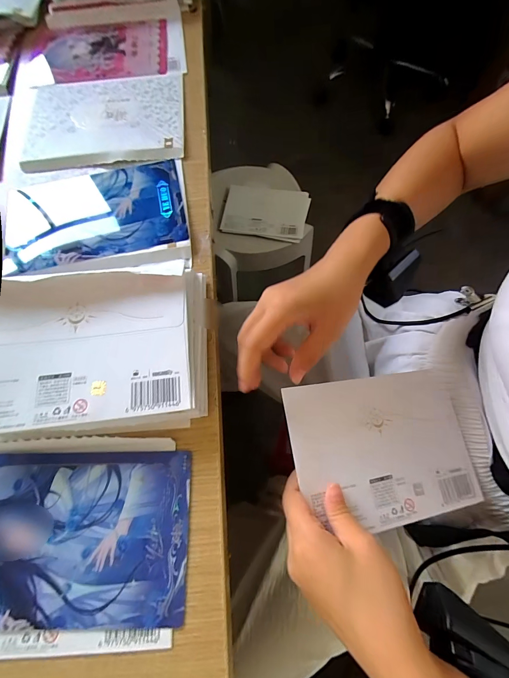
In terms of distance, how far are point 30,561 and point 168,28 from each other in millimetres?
602

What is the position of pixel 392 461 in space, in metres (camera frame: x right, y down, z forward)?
(0.124, 0.110, 0.272)

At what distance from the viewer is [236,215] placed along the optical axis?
0.66 metres

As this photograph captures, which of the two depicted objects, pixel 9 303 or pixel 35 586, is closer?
pixel 35 586

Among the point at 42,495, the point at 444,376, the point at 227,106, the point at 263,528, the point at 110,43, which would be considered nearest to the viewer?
the point at 42,495

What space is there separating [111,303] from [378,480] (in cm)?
27.1

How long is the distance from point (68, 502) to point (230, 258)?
53.5cm

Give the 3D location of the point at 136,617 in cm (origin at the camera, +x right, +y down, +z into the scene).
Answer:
(-7.8, 18.4, 20.0)

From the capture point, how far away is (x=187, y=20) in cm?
40.6

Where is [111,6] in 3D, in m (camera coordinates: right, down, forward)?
(-0.187, -0.435, 0.394)

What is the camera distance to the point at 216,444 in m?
0.23

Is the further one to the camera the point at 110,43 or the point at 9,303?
the point at 110,43

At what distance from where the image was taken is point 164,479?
0.740ft

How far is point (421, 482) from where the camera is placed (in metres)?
0.27

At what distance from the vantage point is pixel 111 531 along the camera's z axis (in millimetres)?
214

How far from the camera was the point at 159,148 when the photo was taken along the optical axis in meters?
0.33

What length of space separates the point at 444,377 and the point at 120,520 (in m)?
0.33

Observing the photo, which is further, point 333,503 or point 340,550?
point 333,503

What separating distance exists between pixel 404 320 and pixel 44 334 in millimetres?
392

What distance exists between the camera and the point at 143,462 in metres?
0.23

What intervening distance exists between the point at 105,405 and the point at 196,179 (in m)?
0.24

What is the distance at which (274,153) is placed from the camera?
156.0 cm

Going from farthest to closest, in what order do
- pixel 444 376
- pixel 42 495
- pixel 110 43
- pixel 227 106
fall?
pixel 227 106
pixel 110 43
pixel 444 376
pixel 42 495
